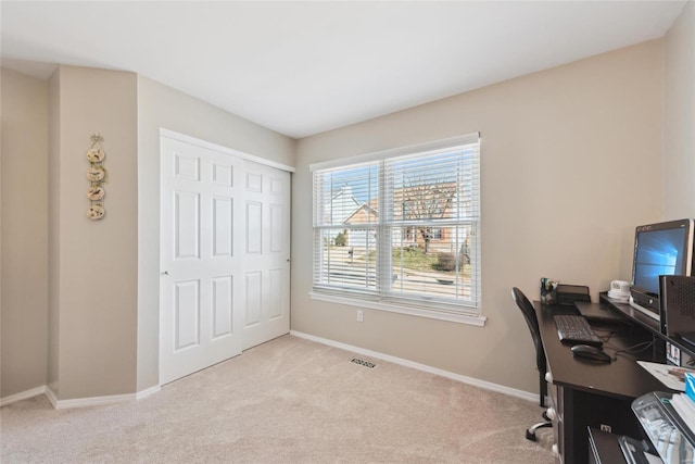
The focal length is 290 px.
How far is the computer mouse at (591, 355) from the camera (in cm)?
126.4
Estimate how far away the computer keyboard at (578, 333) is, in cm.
151.6
